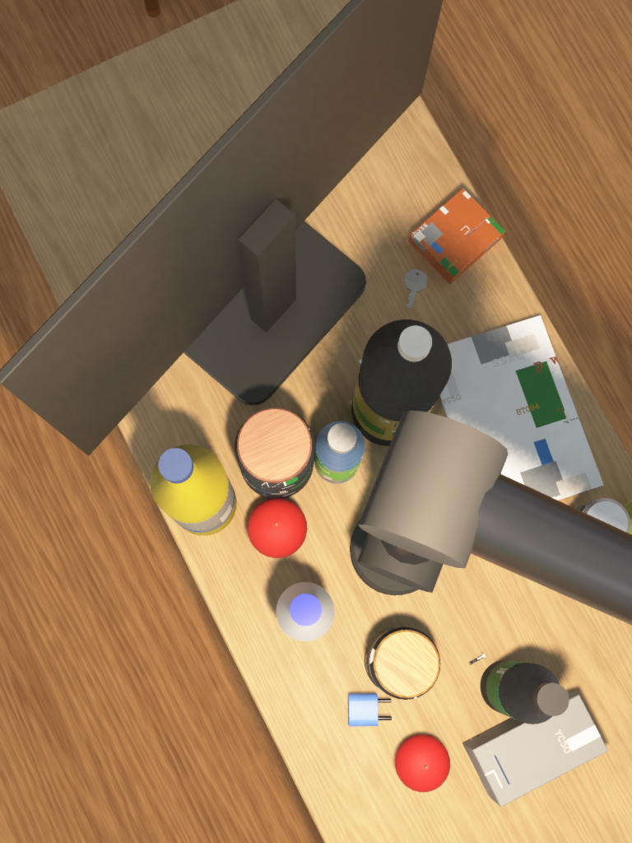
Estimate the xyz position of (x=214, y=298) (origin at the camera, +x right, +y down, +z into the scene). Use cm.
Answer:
(-10.5, -12.7, 110.8)

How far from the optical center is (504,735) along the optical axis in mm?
1143

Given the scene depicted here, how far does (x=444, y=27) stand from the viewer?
2.122 m

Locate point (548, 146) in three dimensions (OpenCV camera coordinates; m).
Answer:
(0.448, -0.529, 2.077)

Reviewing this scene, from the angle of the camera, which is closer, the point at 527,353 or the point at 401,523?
the point at 401,523

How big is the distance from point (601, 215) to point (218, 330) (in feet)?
3.438

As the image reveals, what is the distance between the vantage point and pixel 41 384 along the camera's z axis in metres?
0.871

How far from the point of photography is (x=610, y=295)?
79.62 inches

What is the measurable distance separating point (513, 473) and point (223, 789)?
0.905 m

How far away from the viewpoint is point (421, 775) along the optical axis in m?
1.154

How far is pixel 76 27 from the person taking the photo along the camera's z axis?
2.110 metres

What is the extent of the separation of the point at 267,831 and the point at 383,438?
0.919 meters

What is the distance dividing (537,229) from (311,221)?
841mm

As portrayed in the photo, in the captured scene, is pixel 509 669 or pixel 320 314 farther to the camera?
pixel 320 314

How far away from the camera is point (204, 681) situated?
1.878 meters

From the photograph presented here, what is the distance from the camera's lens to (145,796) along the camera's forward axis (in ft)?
6.036

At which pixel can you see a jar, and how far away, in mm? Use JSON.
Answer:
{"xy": [275, 453], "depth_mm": 1141}
